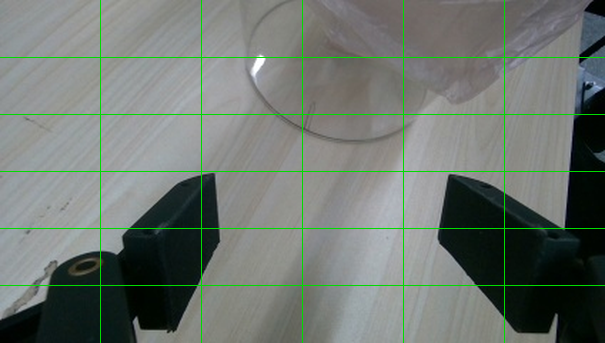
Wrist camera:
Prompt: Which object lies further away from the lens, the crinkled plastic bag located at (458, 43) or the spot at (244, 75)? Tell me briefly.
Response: Looks like the spot at (244, 75).

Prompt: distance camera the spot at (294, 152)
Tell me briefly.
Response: It's about 19.9 centimeters away.

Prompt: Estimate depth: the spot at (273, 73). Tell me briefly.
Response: 22.2 centimeters from the camera.

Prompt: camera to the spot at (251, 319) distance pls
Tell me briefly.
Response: 15.7 centimeters or so.

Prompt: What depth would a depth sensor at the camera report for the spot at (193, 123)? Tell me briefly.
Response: 19.7 centimeters from the camera.

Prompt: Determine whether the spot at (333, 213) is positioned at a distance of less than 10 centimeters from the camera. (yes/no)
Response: No.

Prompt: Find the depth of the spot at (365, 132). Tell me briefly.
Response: Looks like 21.3 centimeters.

